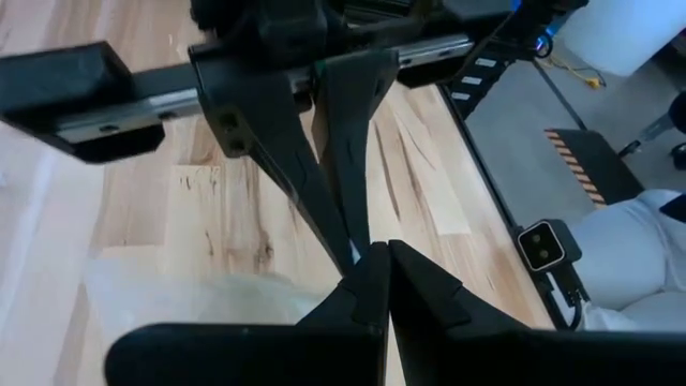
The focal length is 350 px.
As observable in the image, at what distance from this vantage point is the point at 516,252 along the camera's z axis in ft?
1.27

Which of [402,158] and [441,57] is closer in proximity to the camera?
[441,57]

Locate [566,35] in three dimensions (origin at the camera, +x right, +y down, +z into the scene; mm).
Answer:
(1898, -1385, 2958)

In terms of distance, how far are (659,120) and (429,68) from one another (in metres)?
2.64

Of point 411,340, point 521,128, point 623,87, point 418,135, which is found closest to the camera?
point 411,340

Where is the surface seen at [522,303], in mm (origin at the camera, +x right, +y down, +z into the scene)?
(180, 110, 352)

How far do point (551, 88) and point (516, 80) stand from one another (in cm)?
31.4

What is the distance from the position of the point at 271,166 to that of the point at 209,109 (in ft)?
0.09

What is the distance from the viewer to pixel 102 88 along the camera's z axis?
0.11m

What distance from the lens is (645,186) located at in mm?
2006

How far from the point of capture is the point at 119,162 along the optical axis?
1.009ft

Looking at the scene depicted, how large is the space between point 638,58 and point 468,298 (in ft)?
12.42

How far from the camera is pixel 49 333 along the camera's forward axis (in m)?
0.23

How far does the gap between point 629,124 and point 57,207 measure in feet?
10.36

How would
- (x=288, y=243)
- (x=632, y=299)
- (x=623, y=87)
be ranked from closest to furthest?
(x=288, y=243)
(x=632, y=299)
(x=623, y=87)

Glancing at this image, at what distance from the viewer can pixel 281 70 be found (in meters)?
0.12

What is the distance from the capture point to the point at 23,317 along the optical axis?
22.5 centimetres

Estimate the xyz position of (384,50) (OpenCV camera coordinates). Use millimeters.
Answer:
(14, -52, 124)

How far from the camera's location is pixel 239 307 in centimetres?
27.0

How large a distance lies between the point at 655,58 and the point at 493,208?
4.10m

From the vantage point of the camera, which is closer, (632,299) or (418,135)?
(418,135)

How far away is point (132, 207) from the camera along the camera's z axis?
0.948ft

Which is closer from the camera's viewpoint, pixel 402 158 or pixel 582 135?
pixel 402 158
